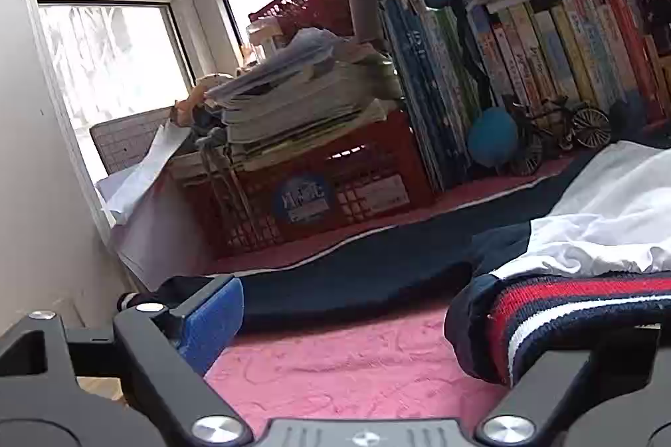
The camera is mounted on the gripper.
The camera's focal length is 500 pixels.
Where should a robot be, right or left of the blue ball, to push it away from the side edge of the picture it's nearest?
[a] right
[b] left
Answer: [a] right
Does the model bicycle lie within pixel columns 0 to width / 2?
[a] yes
[b] no
Answer: [b] no
